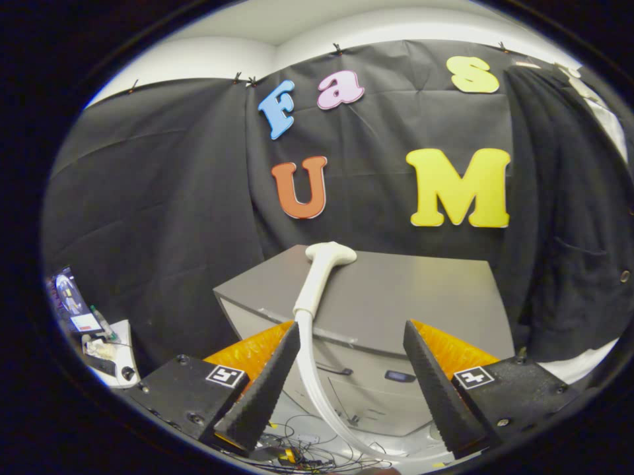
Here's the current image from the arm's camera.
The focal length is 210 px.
Checking the point at <362, 289> against the point at <412, 150>, the farther from the camera turns out to be the point at <412, 150>.
Checking the point at <436, 240> against the point at <476, 296>, the farther from the camera turns out to be the point at <436, 240>.
Checking the point at <401, 176> against the point at <372, 230>, the farther from the camera turns out to be the point at <372, 230>.
